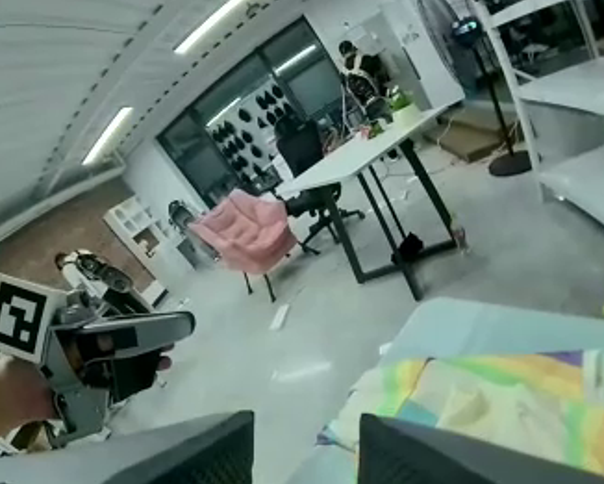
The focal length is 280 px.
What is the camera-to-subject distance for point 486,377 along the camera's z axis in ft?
0.76

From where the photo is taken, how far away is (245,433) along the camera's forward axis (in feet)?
0.28

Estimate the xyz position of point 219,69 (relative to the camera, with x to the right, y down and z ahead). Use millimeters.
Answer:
(-1379, -2952, 4389)

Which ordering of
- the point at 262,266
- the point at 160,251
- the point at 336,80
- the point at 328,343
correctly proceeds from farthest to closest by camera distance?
1. the point at 160,251
2. the point at 336,80
3. the point at 262,266
4. the point at 328,343

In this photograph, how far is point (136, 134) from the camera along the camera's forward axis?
4.97m

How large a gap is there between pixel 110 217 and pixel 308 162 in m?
4.30

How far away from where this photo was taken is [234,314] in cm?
246.7

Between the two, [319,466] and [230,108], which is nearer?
[319,466]

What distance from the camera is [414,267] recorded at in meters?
1.56

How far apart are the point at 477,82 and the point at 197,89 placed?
4436 mm

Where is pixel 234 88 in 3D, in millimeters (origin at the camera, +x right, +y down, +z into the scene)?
(-1185, -2751, 4703)

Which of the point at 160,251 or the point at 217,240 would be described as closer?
the point at 217,240

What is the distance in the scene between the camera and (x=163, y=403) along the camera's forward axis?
1.85 m

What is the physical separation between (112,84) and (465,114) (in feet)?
13.84

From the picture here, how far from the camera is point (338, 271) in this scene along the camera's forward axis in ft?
6.70

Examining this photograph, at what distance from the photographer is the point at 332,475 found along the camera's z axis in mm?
243

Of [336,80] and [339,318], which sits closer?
[339,318]

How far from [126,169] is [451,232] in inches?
234.35

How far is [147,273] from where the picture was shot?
4785 millimetres

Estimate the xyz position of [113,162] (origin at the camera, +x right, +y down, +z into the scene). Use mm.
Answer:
(-3733, -1679, 5005)

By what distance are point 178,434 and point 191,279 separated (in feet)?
16.61

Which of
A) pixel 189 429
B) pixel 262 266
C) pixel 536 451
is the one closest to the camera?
pixel 189 429

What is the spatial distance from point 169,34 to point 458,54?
3739 millimetres
